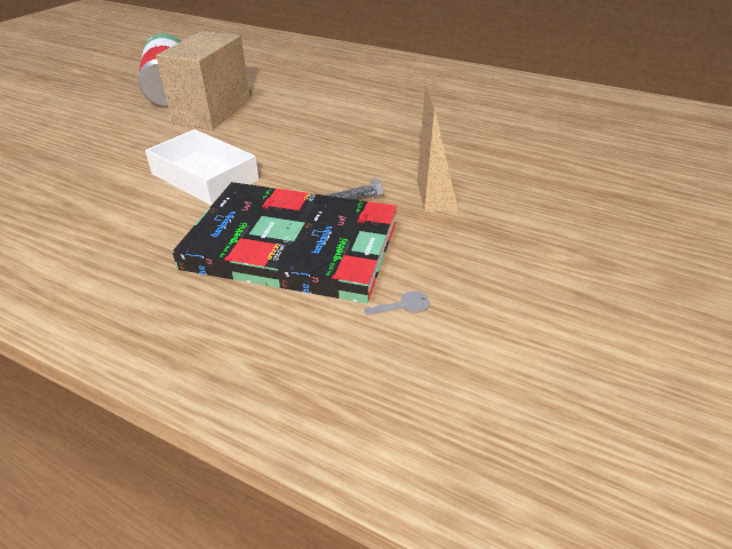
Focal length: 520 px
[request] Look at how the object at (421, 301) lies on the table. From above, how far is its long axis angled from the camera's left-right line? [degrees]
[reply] 16
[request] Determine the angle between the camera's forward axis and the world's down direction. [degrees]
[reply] 49
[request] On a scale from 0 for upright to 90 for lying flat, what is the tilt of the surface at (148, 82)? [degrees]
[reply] 0
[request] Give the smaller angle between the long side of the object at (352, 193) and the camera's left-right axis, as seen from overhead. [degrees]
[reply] 23
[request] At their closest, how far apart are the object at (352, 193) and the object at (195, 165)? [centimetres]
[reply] 9
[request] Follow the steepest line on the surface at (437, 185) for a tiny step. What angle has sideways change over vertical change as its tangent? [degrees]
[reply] 0
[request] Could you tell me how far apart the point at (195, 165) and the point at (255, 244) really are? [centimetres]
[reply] 20
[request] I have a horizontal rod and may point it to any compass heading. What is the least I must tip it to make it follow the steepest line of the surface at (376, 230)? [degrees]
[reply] 0
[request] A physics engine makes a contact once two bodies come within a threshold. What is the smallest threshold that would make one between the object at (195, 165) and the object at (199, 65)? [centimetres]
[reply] 6
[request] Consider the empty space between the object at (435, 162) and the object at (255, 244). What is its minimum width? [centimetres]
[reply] 4
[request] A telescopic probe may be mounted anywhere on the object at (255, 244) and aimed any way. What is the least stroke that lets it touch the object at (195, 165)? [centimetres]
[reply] 1
